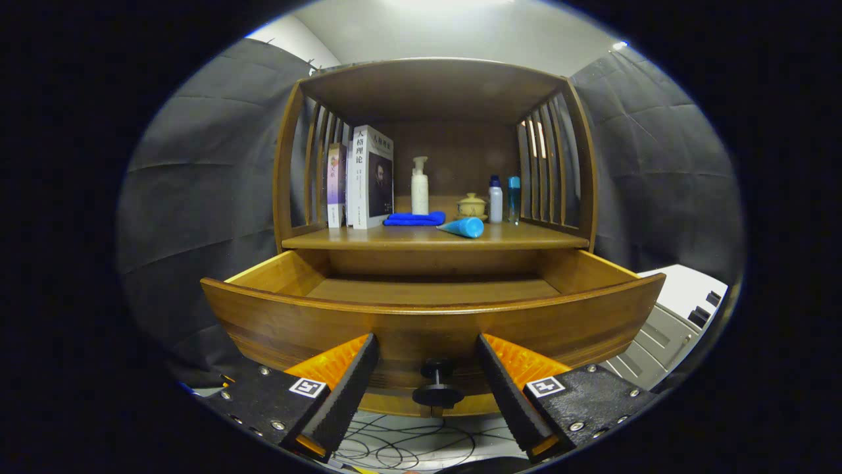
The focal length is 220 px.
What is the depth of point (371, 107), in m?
0.46
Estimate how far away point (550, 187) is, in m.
0.42
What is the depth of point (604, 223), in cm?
86.8
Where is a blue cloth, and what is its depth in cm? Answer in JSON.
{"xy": [398, 219], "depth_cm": 51.0}
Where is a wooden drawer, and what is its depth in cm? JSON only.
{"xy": [560, 323], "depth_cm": 14.0}
